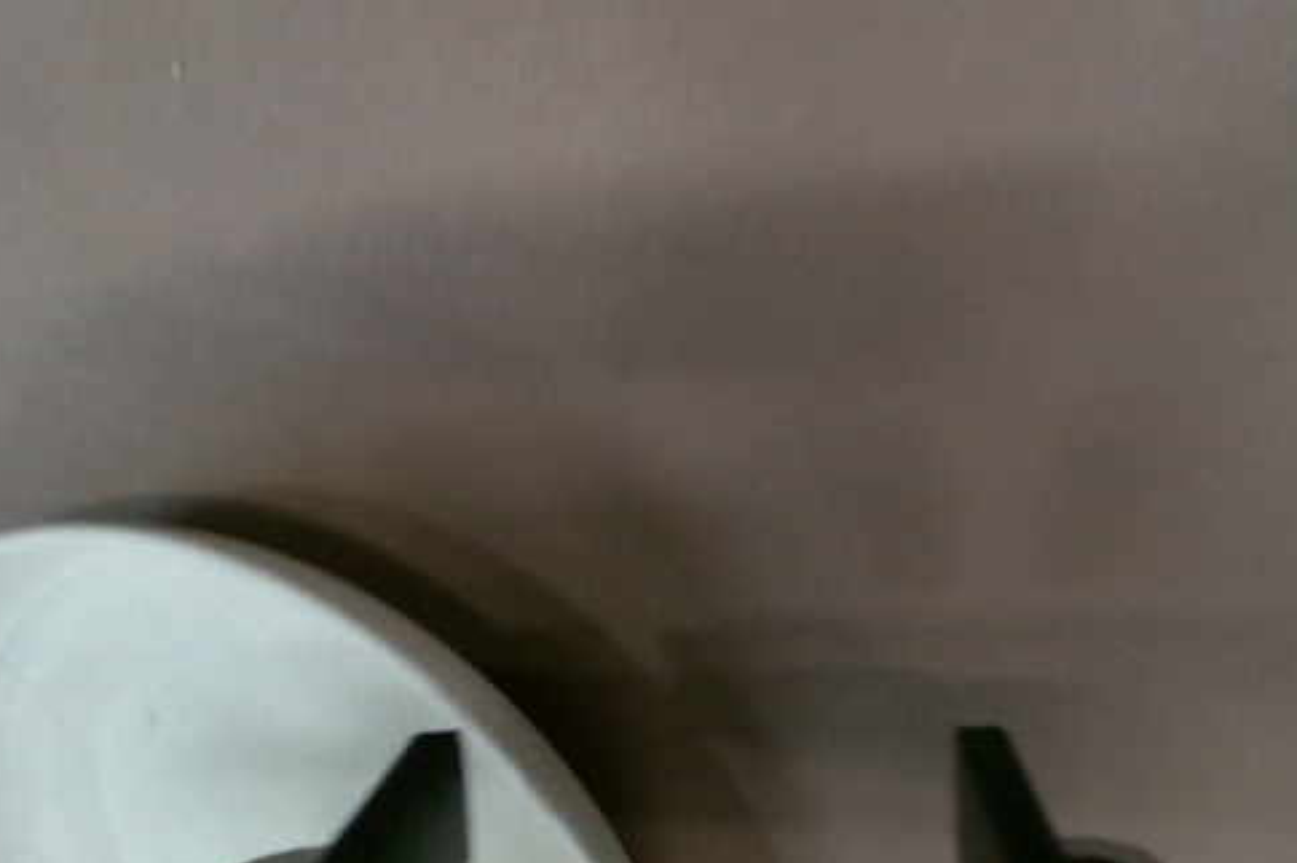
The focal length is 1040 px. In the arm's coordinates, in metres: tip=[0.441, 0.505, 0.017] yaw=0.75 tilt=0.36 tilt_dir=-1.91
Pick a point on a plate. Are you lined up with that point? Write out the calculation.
Plate: pixel (156, 711)
Where the gripper would land: (751, 697)
Offset right in the picture ≈ -0.129 m
Offset up in the picture ≈ -0.021 m
Picture right, in the arm's axes = (cos(yaw), sin(yaw)) = (cos(0.75), sin(0.75)) = (0.732, 0.682)
Picture up, in the arm's axes = (-sin(yaw), cos(yaw)) = (-0.682, 0.732)
Move = offset right · picture right + offset up · picture up = -0.129 · (0.732, 0.682) + (-0.021) · (-0.682, 0.732) = (-0.080, -0.103) m
Target = tip + move = (0.441, 0.505) + (-0.080, -0.103) = (0.361, 0.402) m
Distance to move = √((-0.080)² + (-0.103)²) = 0.130 m
Lined up (within 0.02 m)? 0.130 ≥ 0.02, so no
